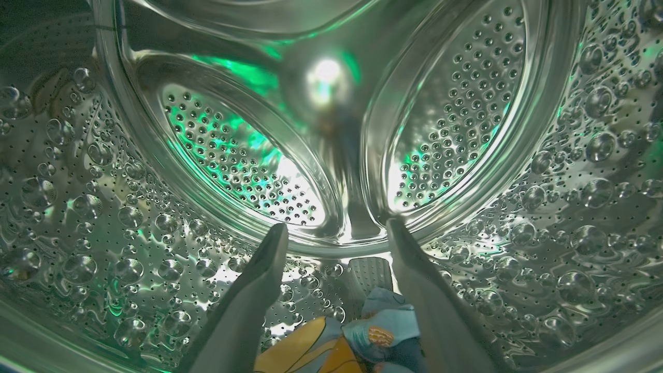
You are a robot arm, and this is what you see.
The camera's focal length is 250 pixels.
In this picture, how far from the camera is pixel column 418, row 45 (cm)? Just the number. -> 26
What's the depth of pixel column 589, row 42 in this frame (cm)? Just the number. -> 21
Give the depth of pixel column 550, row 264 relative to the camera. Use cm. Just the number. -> 22
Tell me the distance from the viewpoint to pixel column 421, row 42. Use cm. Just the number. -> 26
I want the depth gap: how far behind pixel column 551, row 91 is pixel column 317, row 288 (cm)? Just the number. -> 8
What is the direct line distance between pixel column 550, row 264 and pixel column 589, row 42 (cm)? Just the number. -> 20
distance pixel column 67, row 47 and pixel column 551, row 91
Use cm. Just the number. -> 46
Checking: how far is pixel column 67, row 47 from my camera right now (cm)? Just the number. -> 21
